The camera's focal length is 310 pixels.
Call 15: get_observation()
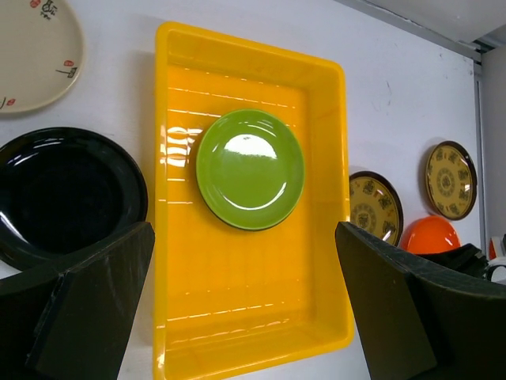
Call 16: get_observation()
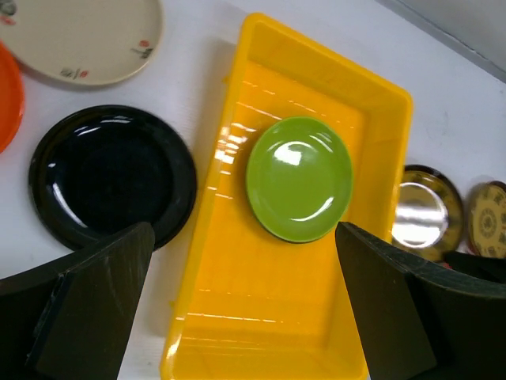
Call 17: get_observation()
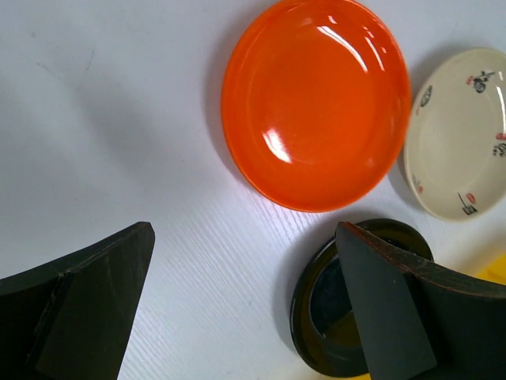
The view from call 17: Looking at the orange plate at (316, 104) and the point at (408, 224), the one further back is the point at (408, 224).
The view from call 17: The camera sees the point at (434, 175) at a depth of 11.1 inches.
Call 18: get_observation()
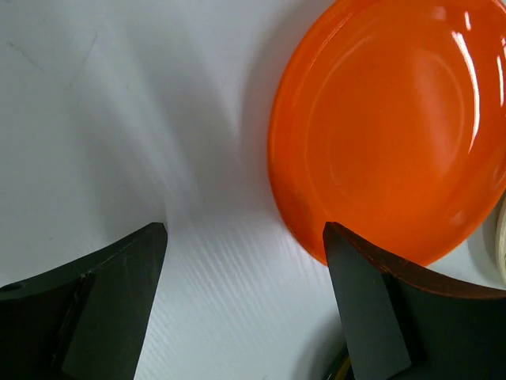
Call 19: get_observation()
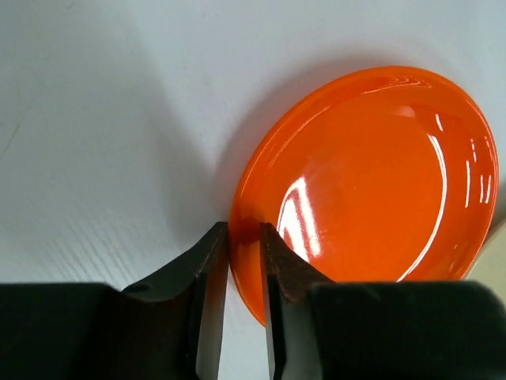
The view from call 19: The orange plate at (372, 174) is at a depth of 6.1 inches.
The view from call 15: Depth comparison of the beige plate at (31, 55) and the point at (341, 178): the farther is the point at (341, 178).
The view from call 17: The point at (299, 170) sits 9.3 inches from the camera.
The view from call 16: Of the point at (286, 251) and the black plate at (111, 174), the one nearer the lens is the black plate at (111, 174).
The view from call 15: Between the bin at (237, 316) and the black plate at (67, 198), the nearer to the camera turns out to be the black plate.
